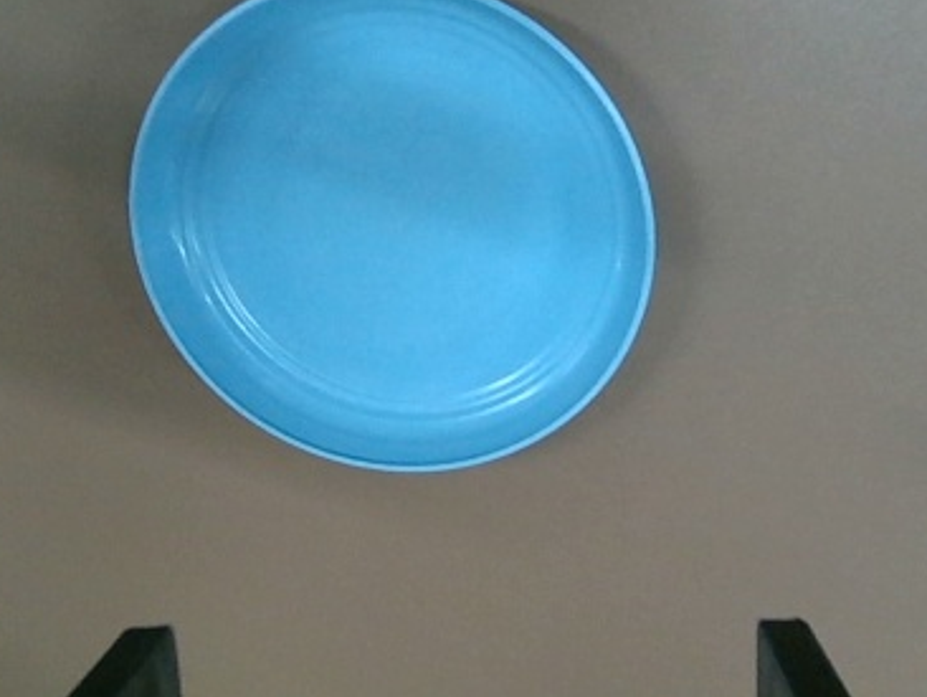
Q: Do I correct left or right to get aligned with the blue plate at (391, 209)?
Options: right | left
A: left
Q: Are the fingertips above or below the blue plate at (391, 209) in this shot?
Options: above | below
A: below
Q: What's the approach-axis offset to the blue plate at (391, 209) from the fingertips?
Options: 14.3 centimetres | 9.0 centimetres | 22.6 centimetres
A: 22.6 centimetres
